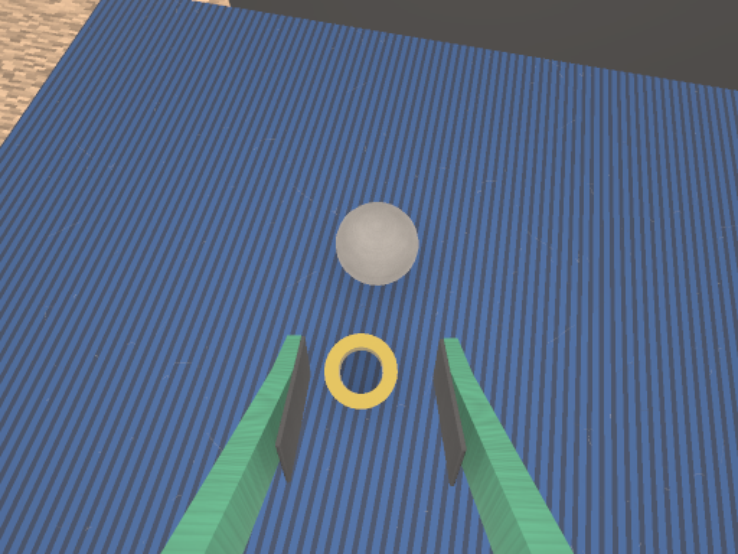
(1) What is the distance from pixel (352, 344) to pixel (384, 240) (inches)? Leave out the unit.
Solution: 3.1
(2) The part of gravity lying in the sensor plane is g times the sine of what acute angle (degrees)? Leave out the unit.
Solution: 19
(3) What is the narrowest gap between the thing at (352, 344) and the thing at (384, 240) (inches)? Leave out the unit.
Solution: 1.4
